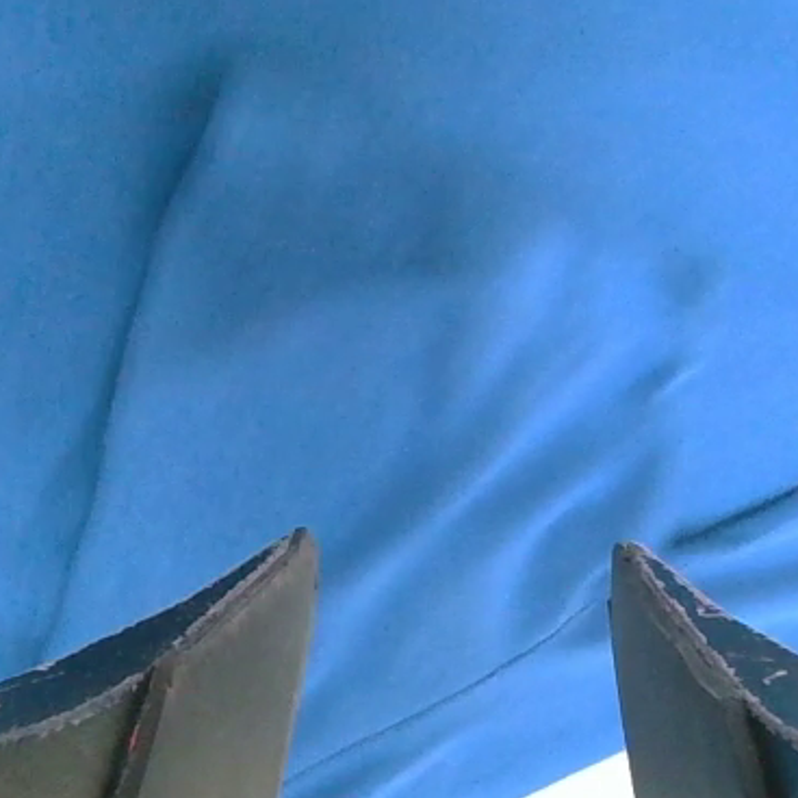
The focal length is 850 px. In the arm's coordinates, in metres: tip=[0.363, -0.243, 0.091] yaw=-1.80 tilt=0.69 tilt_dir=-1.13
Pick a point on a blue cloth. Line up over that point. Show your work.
Blue cloth: pixel (484, 256)
Where the gripper would land: (301, 408)
Offset right in the image: about 0.049 m
Offset up in the image: about 0.031 m
Image right, in the arm's axes = (cos(yaw), sin(yaw)) = (cos(-1.80), sin(-1.80)) = (-0.227, -0.974)
Image up, in the arm's axes = (-sin(yaw), cos(yaw)) = (0.974, -0.227)
Move = offset right * image right + offset up * image up = 0.049 * (-0.227, -0.974) + 0.031 * (0.974, -0.227) = (0.019, -0.055) m
New position = tip + move = (0.363, -0.243) + (0.019, -0.055) = (0.382, -0.298) m
Distance to move = sqrt(0.019^2 + (-0.055)^2) = 0.058 m
Lined up before the move (within 0.02 m)? 0.058 >= 0.02, so no
